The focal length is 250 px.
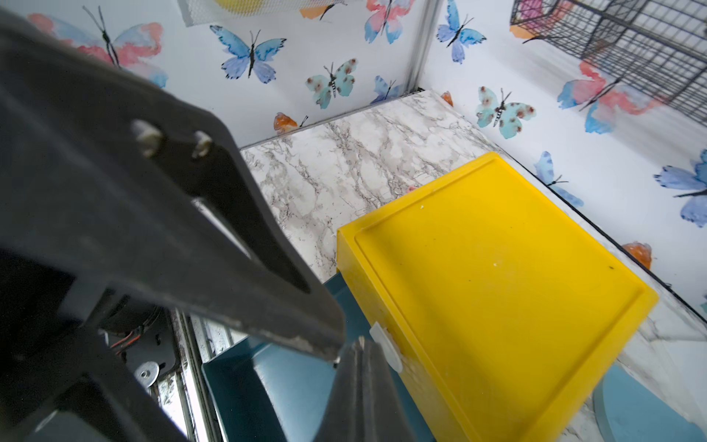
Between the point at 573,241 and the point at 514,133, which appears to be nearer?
the point at 573,241

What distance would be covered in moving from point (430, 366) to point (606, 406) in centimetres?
39.6

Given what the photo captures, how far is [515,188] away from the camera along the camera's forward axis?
25.3 cm

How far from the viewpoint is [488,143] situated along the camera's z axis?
2.103 feet

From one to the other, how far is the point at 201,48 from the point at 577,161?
77.2cm

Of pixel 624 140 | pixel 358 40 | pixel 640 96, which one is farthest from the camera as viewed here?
pixel 358 40

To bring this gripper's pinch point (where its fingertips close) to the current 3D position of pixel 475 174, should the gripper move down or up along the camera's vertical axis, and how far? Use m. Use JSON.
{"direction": "up", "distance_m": 0.095}

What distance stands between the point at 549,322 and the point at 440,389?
3.98 inches

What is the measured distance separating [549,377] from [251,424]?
27.2cm

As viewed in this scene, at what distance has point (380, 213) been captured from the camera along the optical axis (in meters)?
0.220

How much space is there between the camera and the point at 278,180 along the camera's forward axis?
1.691 ft

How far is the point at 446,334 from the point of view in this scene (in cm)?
17.6

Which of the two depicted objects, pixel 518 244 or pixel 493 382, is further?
pixel 518 244

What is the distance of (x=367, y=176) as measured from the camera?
545 millimetres

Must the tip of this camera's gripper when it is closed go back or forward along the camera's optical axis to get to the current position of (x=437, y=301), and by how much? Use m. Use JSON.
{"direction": "forward", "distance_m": 0.093}

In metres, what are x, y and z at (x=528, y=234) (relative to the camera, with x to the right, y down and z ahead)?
(0.158, 0.013, 0.226)

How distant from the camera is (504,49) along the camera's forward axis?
549 millimetres

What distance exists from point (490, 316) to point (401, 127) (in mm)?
542

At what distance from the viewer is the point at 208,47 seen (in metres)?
0.448

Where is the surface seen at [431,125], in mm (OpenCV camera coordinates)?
(203, -232, 657)

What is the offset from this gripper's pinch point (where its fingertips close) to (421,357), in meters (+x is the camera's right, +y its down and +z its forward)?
(0.044, 0.036, 0.071)

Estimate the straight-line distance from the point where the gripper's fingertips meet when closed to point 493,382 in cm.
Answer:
12.4

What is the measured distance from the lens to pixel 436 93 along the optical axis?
73.9 cm

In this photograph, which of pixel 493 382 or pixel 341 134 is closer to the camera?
pixel 493 382

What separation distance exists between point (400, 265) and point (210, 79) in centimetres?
51.8

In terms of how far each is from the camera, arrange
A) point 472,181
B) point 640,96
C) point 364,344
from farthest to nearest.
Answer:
1. point 640,96
2. point 472,181
3. point 364,344

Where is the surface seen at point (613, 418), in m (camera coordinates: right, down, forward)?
(0.363, 0.261, 0.347)
